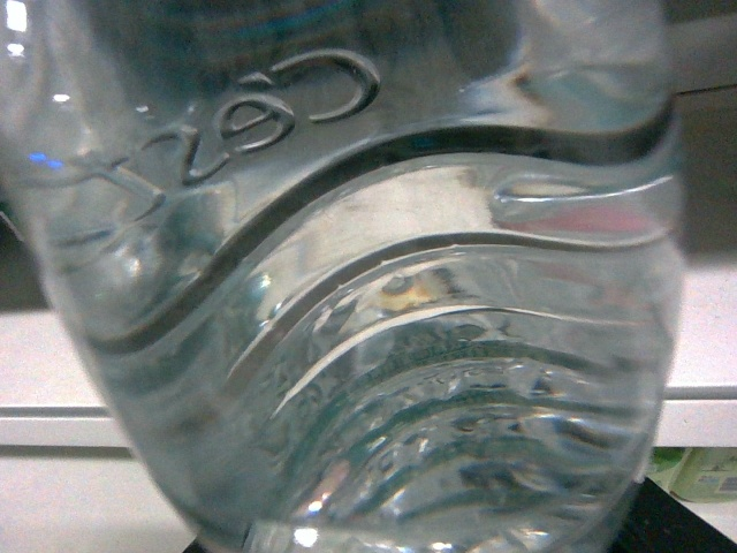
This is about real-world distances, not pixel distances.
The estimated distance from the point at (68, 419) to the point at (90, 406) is 17 mm.
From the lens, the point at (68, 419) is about 337 mm away.
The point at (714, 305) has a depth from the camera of 285 mm.
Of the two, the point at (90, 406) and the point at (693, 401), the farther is the point at (90, 406).
